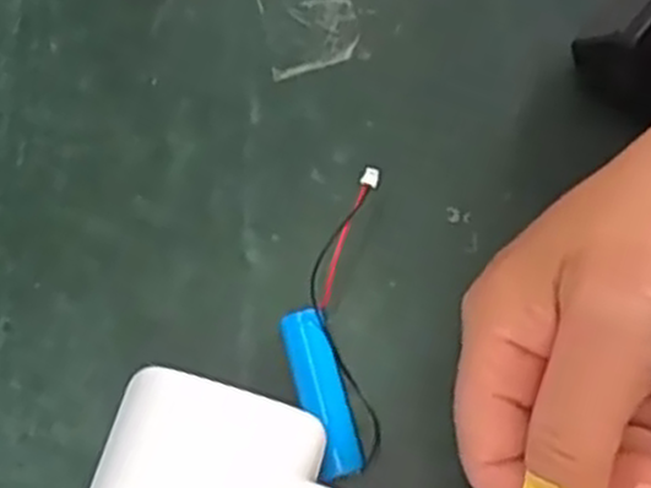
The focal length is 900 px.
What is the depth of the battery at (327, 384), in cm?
28.0
